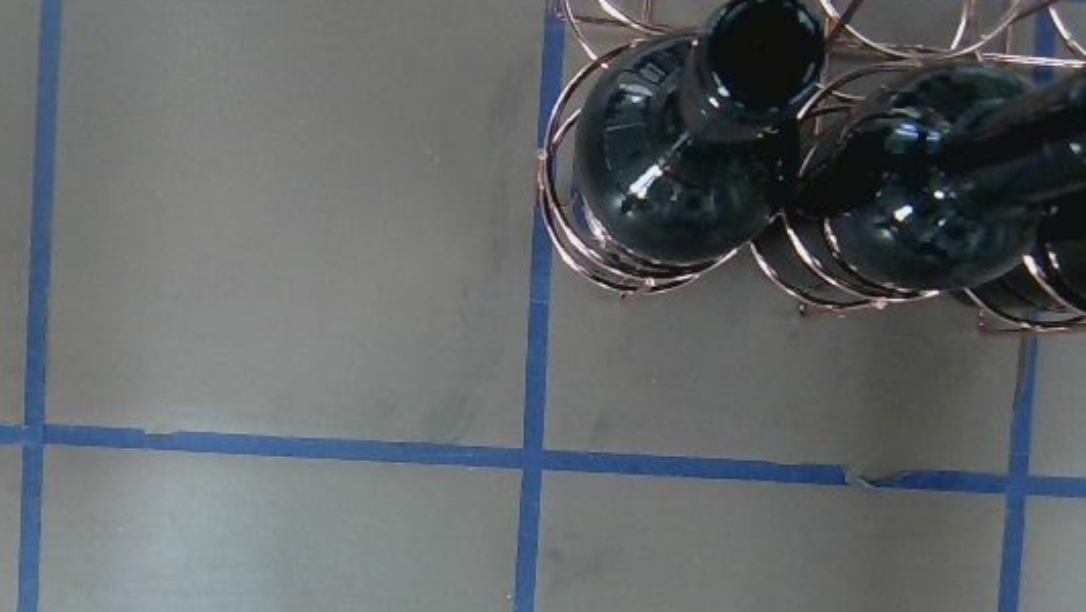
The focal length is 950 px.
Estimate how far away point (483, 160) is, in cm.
45.6
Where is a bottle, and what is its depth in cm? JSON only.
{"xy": [751, 64], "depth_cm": 20.5}
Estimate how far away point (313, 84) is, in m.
0.454
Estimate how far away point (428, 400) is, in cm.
46.1
